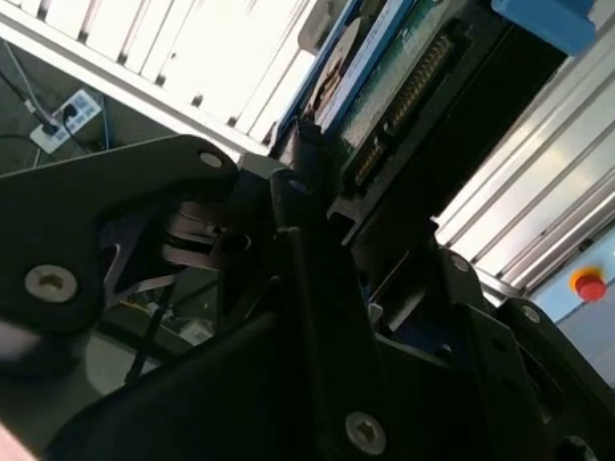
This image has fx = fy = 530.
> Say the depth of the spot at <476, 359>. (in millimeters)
90 millimeters.
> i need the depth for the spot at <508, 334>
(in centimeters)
10.0 centimeters.
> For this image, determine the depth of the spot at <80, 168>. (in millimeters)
91 millimeters.
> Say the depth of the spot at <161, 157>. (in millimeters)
104 millimeters.
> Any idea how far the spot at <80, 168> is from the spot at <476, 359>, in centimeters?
7.5 centimeters.
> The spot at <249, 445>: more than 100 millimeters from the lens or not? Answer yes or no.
No.
